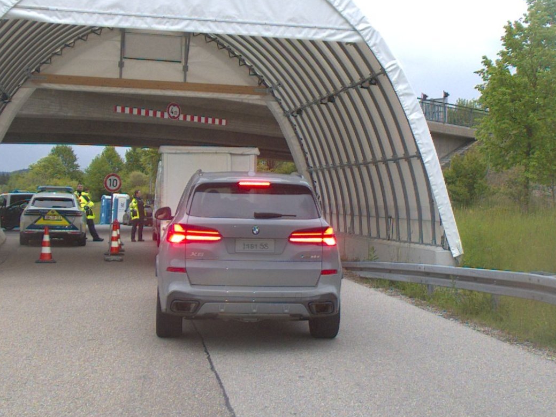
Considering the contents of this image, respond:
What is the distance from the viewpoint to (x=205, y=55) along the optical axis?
85.6 ft

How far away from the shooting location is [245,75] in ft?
86.5

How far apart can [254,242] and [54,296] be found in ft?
17.5

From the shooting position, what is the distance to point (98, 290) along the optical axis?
13759mm

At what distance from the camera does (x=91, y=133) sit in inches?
1696

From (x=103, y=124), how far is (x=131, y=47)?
697 inches

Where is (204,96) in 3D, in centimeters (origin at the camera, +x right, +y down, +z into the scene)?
(-222, -324, 2614)

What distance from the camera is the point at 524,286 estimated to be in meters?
10.5

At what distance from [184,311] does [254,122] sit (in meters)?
34.1

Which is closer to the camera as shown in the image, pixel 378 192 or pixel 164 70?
pixel 378 192

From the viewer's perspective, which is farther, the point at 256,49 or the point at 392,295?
the point at 256,49

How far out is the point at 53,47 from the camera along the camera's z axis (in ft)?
77.7

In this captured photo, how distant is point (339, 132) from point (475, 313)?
11.4 meters

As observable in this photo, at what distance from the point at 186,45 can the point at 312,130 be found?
4626 millimetres

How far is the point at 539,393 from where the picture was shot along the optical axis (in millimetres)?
6999

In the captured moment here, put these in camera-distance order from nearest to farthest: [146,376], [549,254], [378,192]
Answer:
[146,376] → [549,254] → [378,192]

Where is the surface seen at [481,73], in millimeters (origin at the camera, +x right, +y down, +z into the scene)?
(6595, -4185, 27858)

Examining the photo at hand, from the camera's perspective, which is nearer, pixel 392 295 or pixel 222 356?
pixel 222 356

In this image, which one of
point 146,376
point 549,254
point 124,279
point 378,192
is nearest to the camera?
point 146,376

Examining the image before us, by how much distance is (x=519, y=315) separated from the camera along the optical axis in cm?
1224

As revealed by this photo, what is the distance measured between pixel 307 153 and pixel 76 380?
20.0 meters

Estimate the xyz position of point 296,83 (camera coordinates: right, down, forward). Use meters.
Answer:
(0.51, -3.27, 23.69)

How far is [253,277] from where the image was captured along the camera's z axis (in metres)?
8.52
